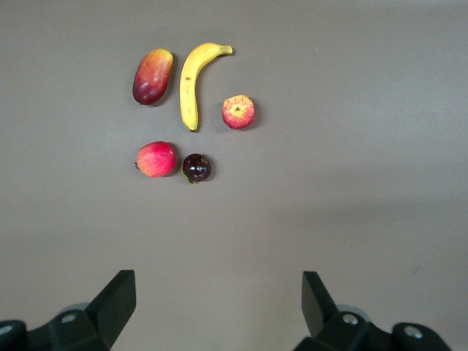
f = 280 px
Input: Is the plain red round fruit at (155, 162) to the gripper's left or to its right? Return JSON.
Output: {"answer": "left"}
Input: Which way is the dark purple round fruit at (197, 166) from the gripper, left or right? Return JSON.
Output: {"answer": "left"}
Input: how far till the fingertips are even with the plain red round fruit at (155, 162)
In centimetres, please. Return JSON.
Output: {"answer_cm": 41.8}
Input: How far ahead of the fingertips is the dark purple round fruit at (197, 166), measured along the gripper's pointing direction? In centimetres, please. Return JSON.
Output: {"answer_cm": 42.5}
